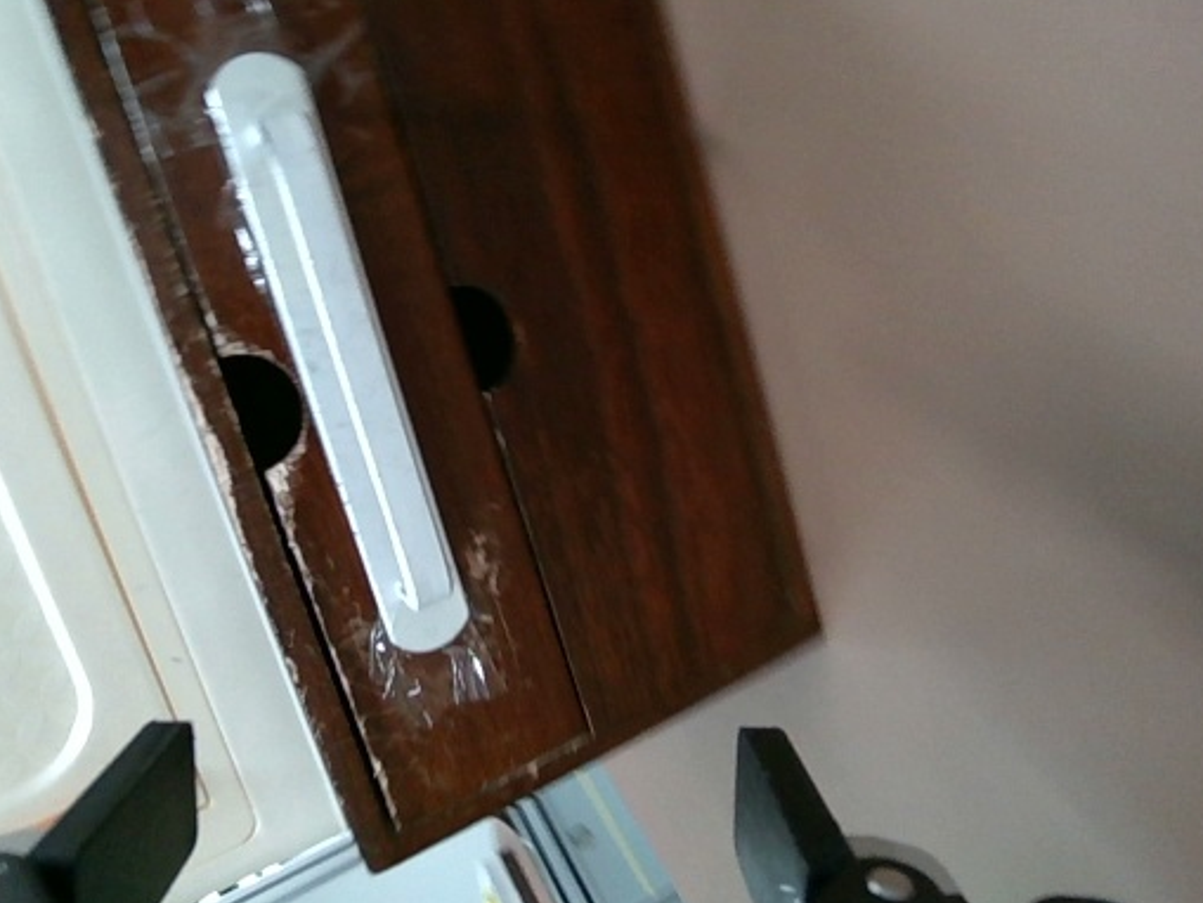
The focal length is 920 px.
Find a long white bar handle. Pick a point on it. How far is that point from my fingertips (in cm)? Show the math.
Where the fingertips would meet: pixel (458, 689), depth ≈ 16.3 cm
Long white bar handle: pixel (261, 100), depth ≈ 28.9 cm
Ahead = object depth - fingertip depth = 28.9 - 16.3 = 12.6 cm
Right of the fingertips ≈ -7.2 cm
Down from the fingertips ≈ -14.6 cm
Distance = sqrt(ahead^2 + right^2 + down^2) = sqrt(12.6^2 + (-7.2)^2 + (-14.6)^2) = 20.6 cm
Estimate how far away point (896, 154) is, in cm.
27.7
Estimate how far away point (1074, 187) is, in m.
0.23
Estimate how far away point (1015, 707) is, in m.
0.32
